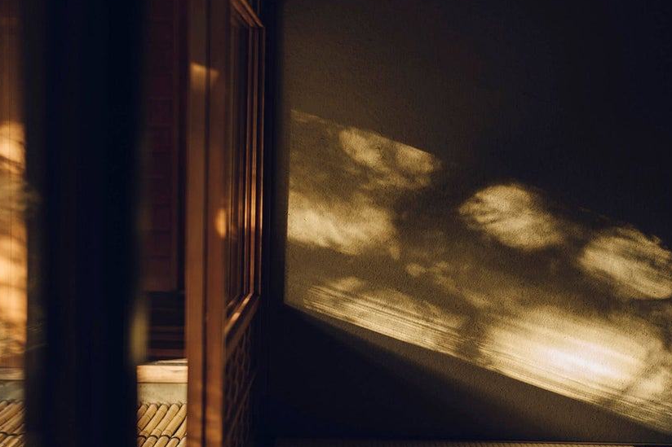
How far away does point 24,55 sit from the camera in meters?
0.57

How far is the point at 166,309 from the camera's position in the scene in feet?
12.8

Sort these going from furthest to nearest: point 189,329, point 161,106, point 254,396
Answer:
point 161,106
point 254,396
point 189,329

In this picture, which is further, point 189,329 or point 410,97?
point 410,97

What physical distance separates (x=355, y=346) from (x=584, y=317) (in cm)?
100

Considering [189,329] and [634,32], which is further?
[634,32]

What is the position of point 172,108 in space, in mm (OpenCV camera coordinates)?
(-1007, -707, 4091)

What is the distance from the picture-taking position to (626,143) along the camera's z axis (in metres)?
2.80

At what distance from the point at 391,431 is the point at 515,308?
770 millimetres

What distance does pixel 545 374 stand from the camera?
2.87 metres

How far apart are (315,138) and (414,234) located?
0.59 m

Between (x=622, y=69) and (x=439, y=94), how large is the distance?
0.77 metres

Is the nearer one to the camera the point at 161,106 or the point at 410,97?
the point at 410,97

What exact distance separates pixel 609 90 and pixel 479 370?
132 cm

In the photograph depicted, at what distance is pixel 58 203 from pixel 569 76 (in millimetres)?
2598

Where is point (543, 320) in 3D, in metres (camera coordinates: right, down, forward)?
(0.90, 0.42, 2.85)

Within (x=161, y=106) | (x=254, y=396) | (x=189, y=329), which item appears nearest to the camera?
(x=189, y=329)

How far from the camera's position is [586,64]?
109 inches

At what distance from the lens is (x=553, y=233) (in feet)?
9.26

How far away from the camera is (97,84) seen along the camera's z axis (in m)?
0.58

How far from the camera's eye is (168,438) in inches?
104

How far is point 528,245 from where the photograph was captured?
2832 millimetres

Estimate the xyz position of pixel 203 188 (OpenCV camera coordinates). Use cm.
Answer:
(-34, -9, 170)
